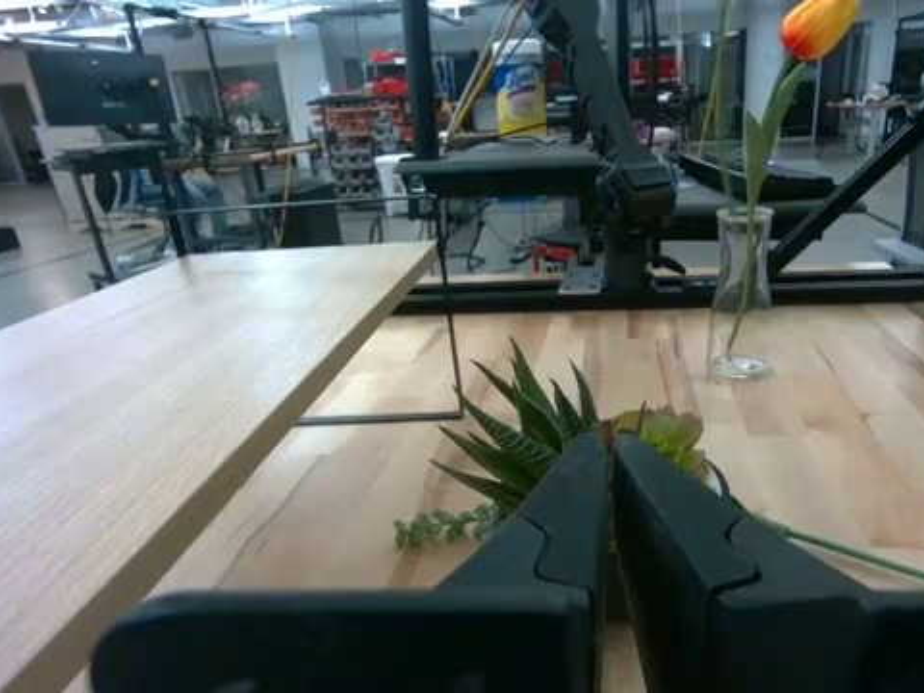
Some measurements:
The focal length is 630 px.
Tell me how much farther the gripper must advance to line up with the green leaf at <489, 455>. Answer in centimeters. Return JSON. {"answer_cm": 17.1}
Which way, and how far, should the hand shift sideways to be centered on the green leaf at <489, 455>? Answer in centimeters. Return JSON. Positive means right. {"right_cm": -4.1}
